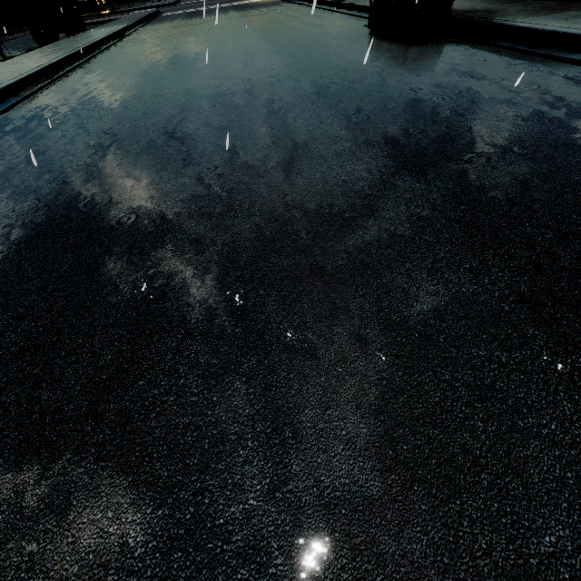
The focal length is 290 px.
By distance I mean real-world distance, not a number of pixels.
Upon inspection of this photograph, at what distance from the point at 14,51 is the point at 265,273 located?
28.4 meters

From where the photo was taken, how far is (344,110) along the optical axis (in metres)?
4.35

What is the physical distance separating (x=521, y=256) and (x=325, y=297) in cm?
139

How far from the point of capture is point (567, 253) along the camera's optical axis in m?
1.97

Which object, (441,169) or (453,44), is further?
(453,44)

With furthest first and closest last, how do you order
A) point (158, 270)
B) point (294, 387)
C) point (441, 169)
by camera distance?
point (441, 169)
point (158, 270)
point (294, 387)

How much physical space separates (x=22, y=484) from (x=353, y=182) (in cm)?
314

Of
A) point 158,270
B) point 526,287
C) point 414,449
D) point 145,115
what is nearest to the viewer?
point 414,449

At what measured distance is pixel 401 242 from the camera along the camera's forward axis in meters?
2.21

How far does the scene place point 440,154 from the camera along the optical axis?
310cm

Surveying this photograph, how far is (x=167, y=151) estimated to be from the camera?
13.0 feet

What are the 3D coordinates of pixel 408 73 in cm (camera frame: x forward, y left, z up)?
(537, -219, 402)

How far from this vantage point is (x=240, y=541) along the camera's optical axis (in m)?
1.13

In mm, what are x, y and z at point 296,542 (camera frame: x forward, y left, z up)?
(1112, -23, -965)

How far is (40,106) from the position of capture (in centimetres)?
653

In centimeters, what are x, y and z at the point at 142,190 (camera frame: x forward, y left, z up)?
(324, 165, 112)

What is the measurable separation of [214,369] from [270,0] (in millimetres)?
34884

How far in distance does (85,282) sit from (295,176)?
2179 mm

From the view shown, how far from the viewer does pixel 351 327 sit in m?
1.74

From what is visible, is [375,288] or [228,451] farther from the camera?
[375,288]

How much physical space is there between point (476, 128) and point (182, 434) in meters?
4.31

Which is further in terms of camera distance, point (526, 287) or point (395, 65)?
point (395, 65)

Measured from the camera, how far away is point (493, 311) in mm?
1719
